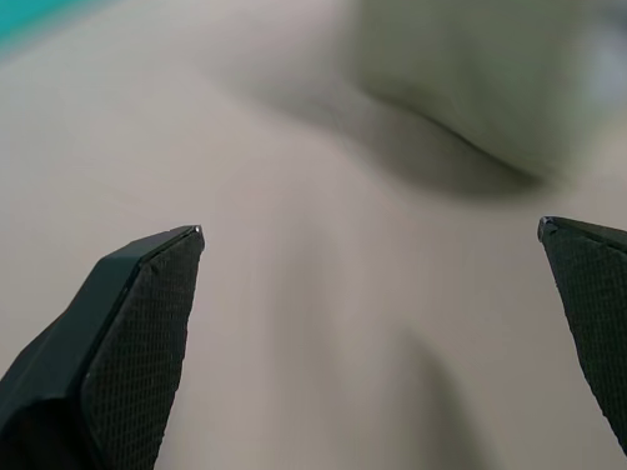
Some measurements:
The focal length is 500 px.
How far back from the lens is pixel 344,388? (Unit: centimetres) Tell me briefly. Looks like 13 cm.
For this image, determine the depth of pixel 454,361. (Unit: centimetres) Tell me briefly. I'd say 13 cm.
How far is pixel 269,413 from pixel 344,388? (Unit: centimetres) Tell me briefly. Straight line: 2 cm.
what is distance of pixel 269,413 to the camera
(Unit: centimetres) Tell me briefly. The depth is 12 cm.
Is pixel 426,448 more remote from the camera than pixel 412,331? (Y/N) N
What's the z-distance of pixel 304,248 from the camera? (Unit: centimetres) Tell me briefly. That's 16 cm.
